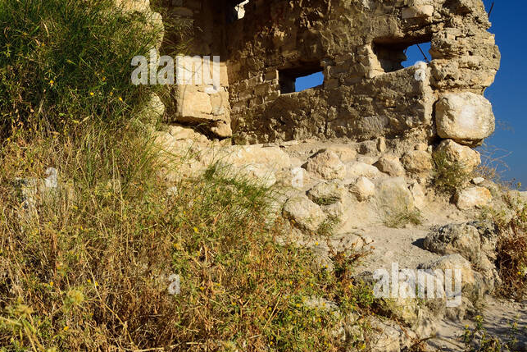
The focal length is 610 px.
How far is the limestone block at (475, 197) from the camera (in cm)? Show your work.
Edge pixels: (454, 199), (492, 196)
Actual size ≈ 32.9 cm
Size in the image = √((492 − 454)² + (199 − 196)²) = 38 px
Depth = focal length × actual size ÷ size in the image = 610 × 32.9 ÷ 38 = 528.1 cm
